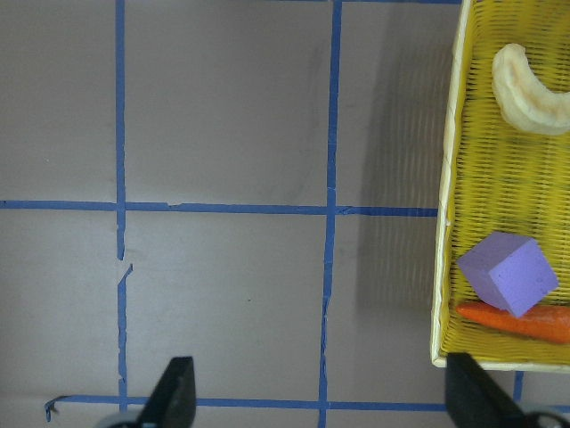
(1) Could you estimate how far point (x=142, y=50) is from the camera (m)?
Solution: 0.463 m
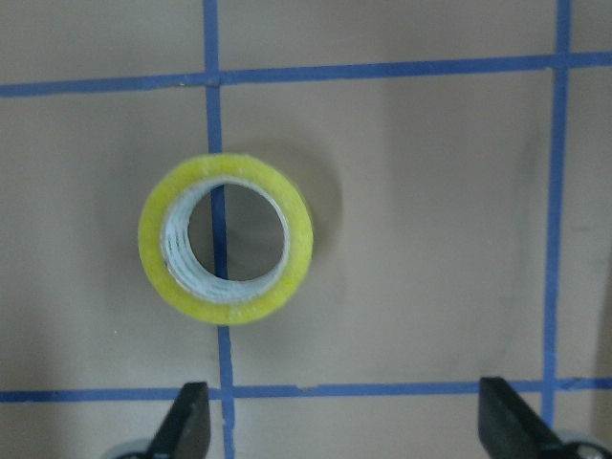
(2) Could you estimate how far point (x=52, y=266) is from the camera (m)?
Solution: 0.339 m
